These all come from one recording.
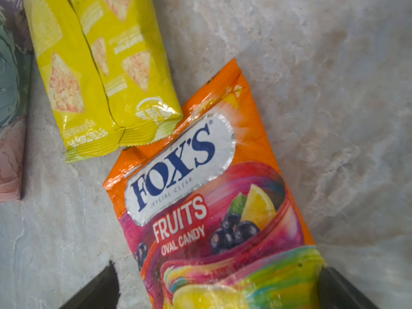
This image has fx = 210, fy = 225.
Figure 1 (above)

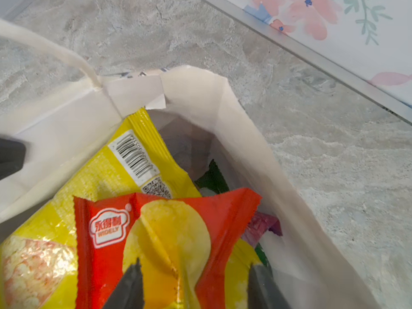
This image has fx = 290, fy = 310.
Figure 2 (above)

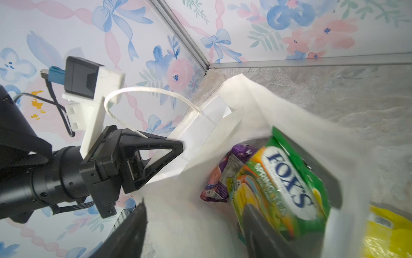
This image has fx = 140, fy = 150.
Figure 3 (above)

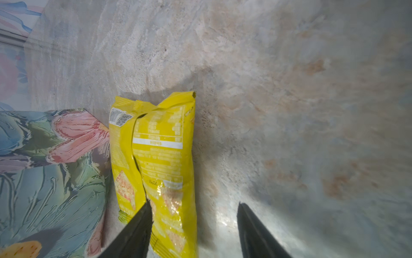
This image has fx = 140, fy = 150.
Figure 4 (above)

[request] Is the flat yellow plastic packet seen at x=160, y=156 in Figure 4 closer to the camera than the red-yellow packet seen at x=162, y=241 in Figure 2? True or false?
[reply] true
